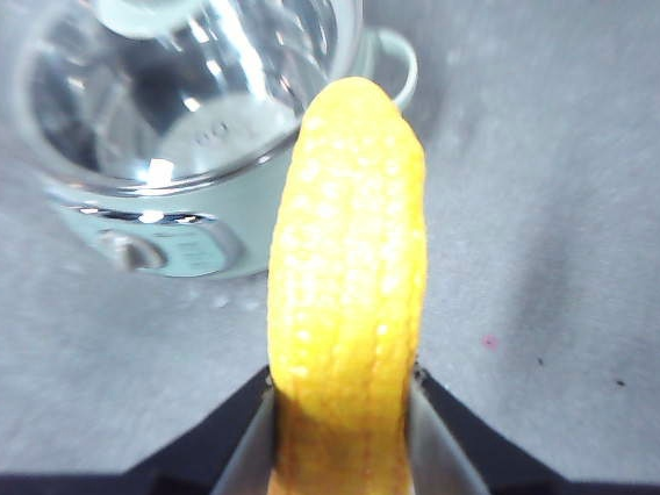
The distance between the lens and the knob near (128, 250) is 322 millimeters.
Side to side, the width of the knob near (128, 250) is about 41 millimeters.
